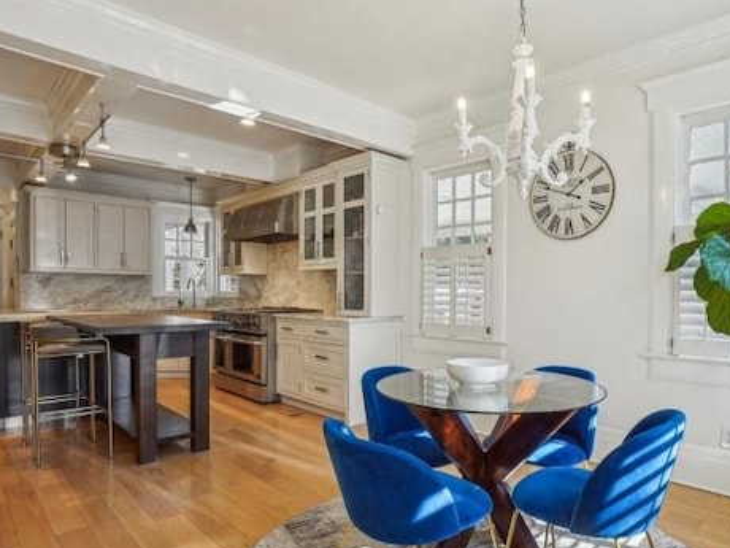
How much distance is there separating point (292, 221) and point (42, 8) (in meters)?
3.15

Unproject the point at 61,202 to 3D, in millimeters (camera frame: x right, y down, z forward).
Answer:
(-3594, -836, 6545)

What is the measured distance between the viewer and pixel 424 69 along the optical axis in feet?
11.9

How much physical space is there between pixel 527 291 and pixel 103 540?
9.74 feet

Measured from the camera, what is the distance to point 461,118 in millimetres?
2099

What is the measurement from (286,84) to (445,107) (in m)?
1.32

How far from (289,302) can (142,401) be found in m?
3.06

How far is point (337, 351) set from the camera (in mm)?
4673

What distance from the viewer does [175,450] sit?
3.89 meters

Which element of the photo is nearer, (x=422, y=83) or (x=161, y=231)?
(x=422, y=83)

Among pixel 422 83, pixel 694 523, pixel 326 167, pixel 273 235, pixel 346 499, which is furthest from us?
pixel 273 235

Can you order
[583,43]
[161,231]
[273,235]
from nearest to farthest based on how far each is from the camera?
[583,43], [273,235], [161,231]

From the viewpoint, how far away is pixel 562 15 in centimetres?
284

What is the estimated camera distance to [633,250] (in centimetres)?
311

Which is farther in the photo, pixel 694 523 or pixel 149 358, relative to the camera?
pixel 149 358

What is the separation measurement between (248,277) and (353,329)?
351cm

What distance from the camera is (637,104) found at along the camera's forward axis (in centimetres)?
317

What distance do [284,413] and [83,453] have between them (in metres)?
1.69

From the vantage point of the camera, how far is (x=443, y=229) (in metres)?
4.45

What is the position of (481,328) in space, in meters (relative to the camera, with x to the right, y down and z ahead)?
(0.95, 0.44, 4.03)

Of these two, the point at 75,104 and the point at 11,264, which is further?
the point at 11,264

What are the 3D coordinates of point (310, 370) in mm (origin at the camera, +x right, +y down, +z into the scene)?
(-520, 952, 4998)

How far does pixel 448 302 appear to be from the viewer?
170 inches
